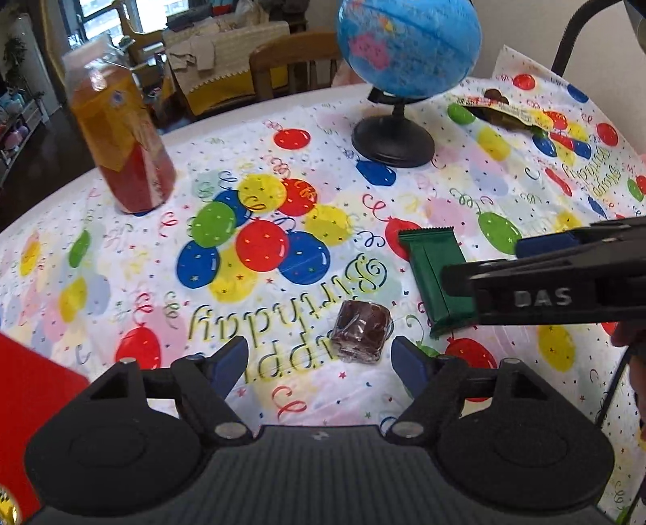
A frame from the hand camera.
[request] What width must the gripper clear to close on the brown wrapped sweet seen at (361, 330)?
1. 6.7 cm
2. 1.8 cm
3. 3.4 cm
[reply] 3.
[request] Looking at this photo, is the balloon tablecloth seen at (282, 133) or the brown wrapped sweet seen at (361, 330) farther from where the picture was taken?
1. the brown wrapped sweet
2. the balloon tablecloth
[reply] 2.
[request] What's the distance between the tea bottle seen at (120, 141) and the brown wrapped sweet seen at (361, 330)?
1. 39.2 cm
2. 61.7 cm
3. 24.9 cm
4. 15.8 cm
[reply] 3.
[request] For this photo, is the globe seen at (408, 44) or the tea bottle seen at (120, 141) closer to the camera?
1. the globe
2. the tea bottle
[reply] 1.
